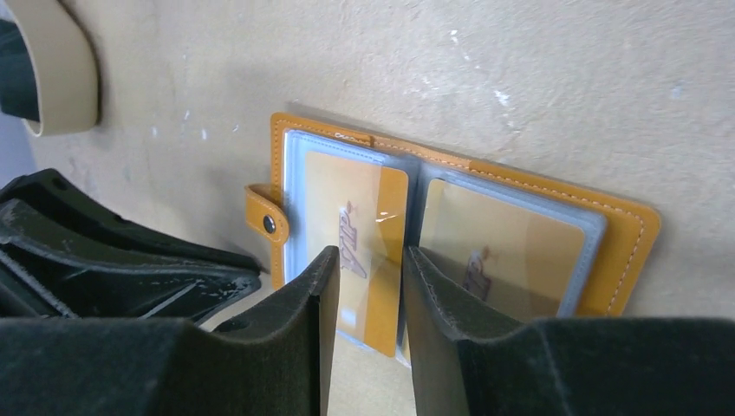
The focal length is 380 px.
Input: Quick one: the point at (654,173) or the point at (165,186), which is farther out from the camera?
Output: The point at (165,186).
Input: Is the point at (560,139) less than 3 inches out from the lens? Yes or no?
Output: No.
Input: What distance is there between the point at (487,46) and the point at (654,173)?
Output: 2.5 inches.
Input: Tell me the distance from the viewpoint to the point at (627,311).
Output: 4.6 inches.
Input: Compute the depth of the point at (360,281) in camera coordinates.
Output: 6.5 inches.
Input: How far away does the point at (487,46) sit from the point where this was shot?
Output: 4.8 inches.
